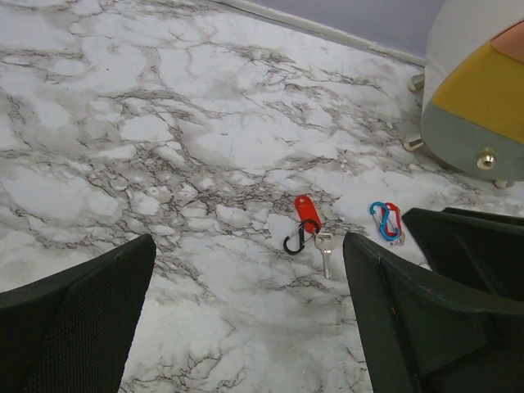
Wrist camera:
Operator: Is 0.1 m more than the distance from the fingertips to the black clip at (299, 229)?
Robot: No.
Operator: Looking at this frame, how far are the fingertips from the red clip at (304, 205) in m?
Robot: Roughly 0.241 m.
